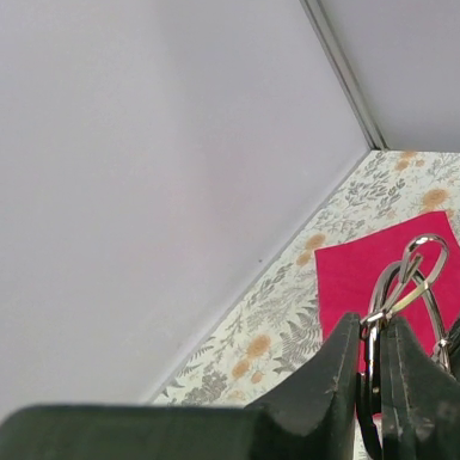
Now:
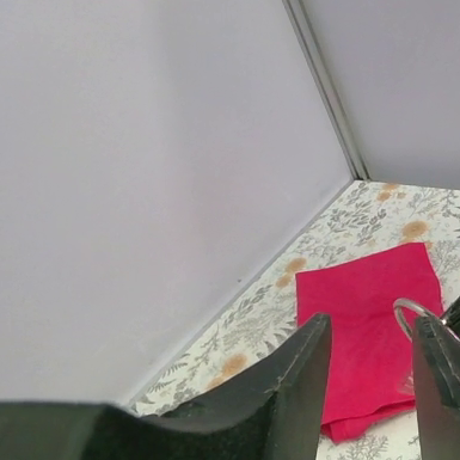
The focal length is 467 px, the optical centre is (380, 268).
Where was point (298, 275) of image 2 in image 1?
[317, 252]
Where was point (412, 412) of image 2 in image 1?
hidden
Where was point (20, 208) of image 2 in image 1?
[35, 202]
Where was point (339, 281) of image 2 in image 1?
[359, 256]
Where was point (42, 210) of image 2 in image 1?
[56, 203]
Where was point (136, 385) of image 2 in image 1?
[166, 369]
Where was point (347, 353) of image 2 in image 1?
hidden
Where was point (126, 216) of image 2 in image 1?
[140, 203]
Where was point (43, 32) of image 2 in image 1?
[38, 19]
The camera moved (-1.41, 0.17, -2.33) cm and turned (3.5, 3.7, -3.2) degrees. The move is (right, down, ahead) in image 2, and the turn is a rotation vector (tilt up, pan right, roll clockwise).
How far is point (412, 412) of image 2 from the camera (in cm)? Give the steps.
Same point in image 1: hidden, so can't triangulate
Depth by eye: about 53.7 cm
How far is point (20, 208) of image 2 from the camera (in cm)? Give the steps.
Same point in image 1: (35, 202)
Lens distortion: too large to triangulate
Depth by eye: about 56.8 cm
